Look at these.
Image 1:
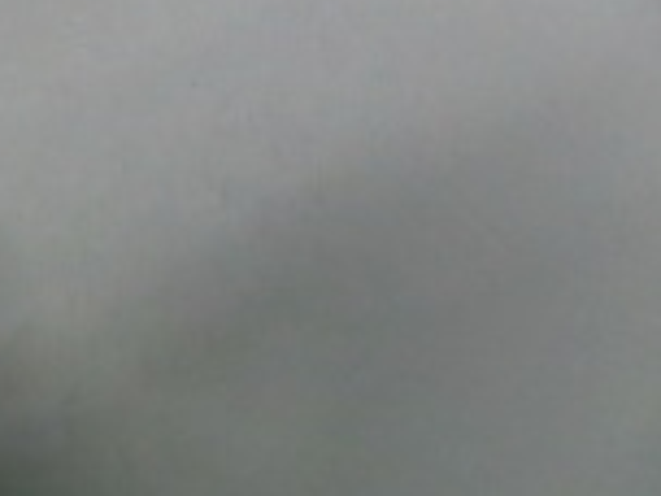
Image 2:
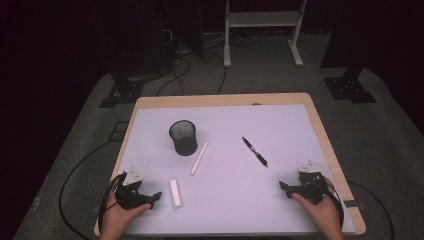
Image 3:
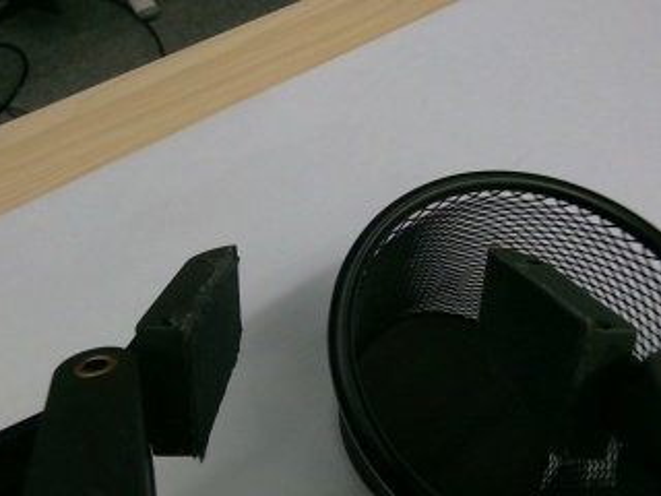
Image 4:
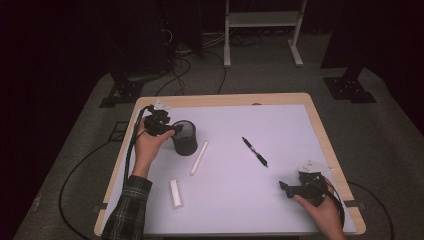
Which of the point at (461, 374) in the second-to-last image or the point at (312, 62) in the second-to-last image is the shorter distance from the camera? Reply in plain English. Comparing the point at (461, 374) in the second-to-last image and the point at (312, 62) in the second-to-last image, the smaller distance from the camera belongs to the point at (461, 374) in the second-to-last image.
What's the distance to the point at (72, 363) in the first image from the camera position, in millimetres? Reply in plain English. In camera coordinates, the point at (72, 363) in the first image has a depth of 103 mm.
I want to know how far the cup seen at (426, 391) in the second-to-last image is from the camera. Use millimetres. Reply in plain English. The cup seen at (426, 391) in the second-to-last image lies at roughly 187 mm from the camera.
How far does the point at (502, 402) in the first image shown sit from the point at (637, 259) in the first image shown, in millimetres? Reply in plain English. Between the point at (637, 259) in the first image shown and the point at (502, 402) in the first image shown, the distance is 23 mm.
